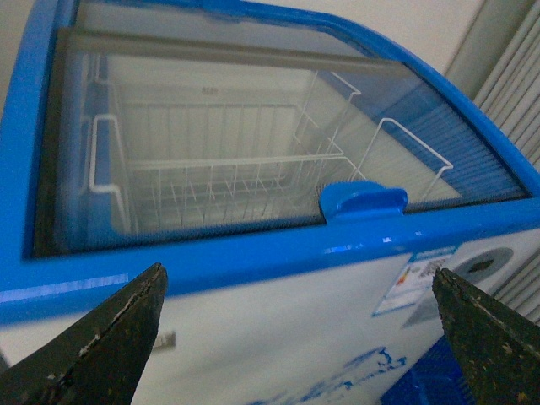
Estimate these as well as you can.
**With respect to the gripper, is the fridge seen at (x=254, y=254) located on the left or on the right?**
Left

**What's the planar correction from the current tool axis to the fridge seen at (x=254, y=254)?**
0.7 in left; 2.8 in down

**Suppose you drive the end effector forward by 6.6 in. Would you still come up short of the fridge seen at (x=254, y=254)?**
No

